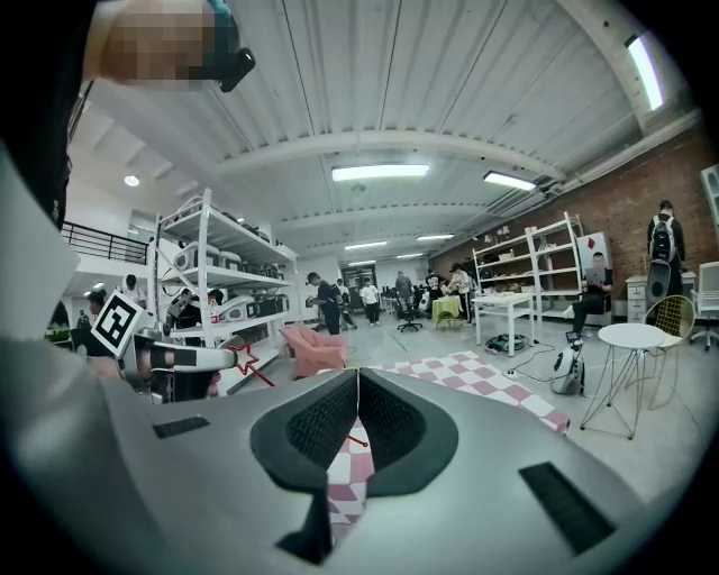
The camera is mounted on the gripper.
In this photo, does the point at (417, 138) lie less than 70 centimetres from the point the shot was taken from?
No.
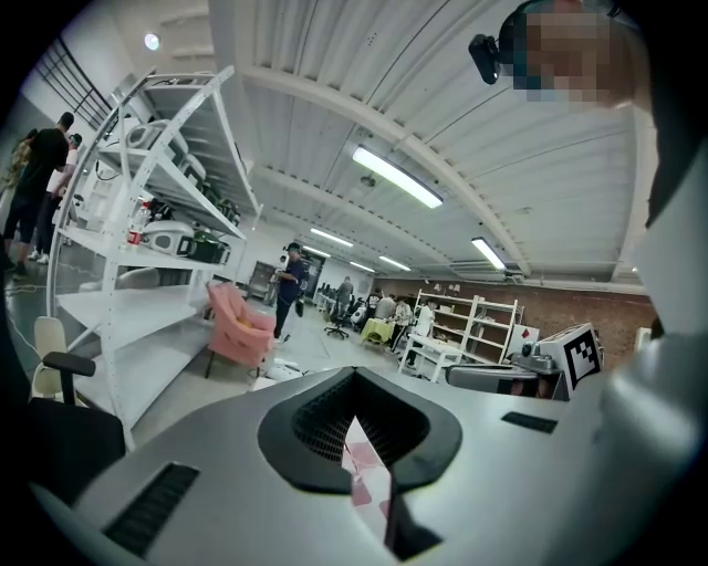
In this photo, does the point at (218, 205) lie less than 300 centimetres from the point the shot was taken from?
Yes.
